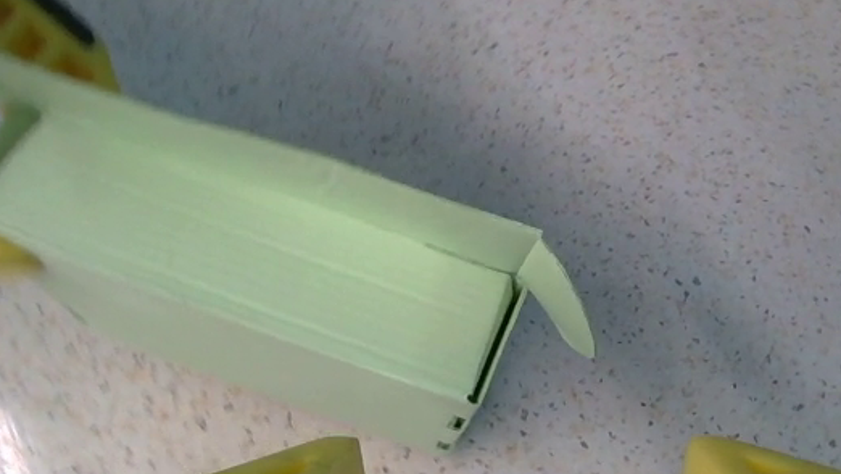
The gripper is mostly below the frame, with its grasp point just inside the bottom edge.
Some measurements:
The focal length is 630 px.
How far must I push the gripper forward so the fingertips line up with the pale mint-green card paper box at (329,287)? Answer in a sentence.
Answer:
Looking down the gripper's axis, the fingertips are behind the pale mint-green card paper box at (329,287) by 7.9 centimeters.
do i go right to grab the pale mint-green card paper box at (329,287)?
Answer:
no
